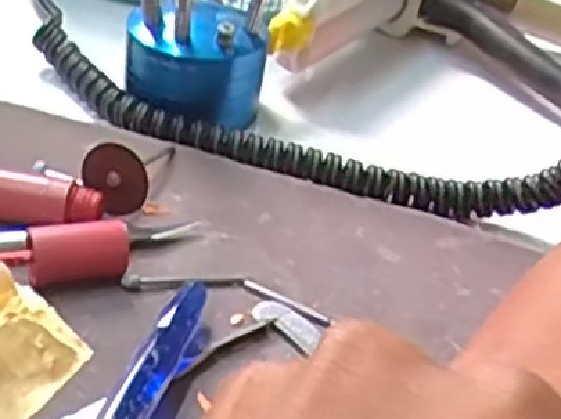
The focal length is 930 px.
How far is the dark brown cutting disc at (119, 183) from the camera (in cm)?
31.7
